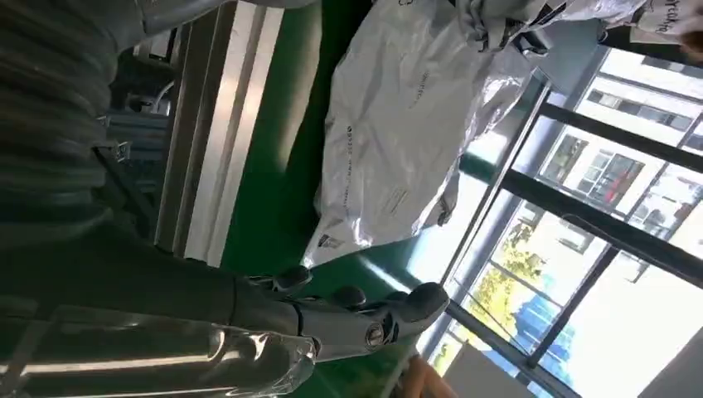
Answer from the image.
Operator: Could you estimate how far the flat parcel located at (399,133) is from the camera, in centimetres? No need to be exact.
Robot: 41
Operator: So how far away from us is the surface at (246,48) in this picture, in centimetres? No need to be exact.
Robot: 29
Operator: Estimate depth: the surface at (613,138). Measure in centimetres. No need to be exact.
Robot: 248
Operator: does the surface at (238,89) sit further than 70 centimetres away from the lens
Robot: no
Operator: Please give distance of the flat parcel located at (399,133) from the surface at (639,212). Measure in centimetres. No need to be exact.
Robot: 280
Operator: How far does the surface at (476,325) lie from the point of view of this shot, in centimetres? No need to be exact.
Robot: 327
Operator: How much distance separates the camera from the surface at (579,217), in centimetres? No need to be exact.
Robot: 261
